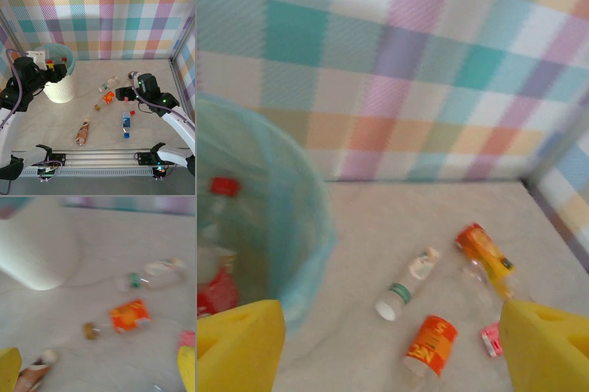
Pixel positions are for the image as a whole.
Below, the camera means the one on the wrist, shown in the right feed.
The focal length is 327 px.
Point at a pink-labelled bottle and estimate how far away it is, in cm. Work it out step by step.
Pixel: (491, 339)
Endpoints: (489, 325), (493, 357)
Span in the image = √((493 - 489)² + (357 - 325)²) = 32 px
True span ≈ 5.2 cm
Distance = focal length × true span / span in the image = 327 × 5.2 / 32 = 53.1 cm
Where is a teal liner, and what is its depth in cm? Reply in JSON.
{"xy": [291, 210], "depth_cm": 29.0}
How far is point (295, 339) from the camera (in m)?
0.482
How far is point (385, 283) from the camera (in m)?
0.593
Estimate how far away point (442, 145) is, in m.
0.772
